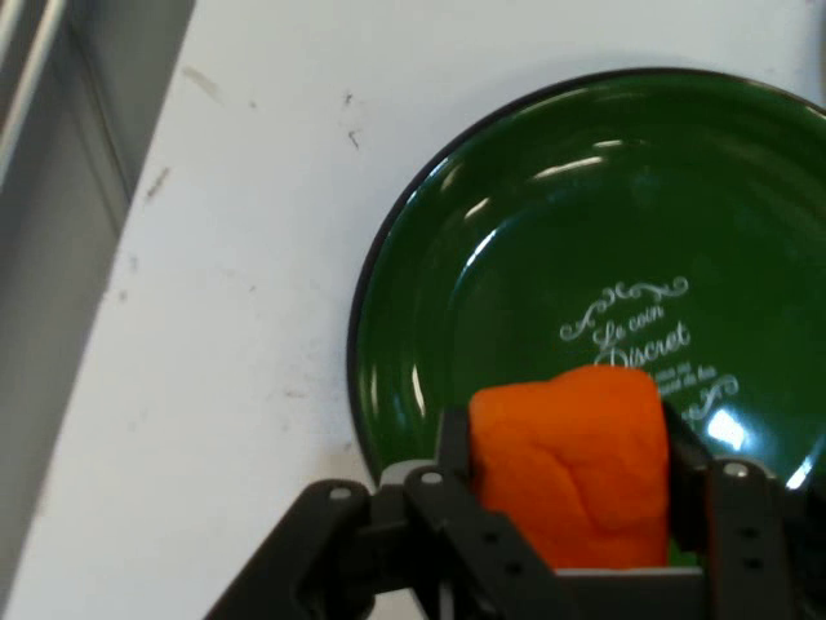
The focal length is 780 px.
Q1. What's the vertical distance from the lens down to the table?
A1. ~12.9 in.

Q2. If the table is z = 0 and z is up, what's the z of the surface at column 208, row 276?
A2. ~0.0 in.

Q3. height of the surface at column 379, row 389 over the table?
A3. ~0.9 in.

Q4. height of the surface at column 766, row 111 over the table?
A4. ~0.8 in.

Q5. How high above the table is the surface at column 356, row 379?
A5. ~1.1 in.

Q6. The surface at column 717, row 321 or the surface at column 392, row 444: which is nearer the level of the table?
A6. The surface at column 717, row 321.

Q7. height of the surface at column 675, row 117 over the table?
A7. ~0.7 in.

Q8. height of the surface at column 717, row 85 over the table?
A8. ~1.1 in.

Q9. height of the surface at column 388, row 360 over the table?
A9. ~0.8 in.

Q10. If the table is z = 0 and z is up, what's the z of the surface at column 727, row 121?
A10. ~0.7 in.

